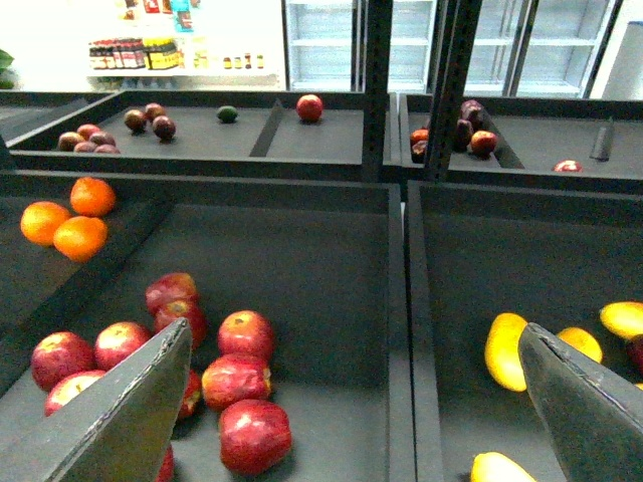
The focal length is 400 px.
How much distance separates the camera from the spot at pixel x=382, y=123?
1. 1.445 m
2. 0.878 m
2. 0.878 m
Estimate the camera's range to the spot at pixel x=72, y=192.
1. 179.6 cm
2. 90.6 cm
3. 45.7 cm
2. 90.6 cm
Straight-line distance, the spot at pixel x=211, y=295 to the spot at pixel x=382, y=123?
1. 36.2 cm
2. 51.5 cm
2. 51.5 cm
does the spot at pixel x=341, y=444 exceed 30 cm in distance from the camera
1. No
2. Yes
2. Yes
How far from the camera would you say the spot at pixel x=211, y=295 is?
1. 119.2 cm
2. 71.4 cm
2. 71.4 cm
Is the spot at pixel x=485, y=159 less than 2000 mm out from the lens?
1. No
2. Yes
2. Yes
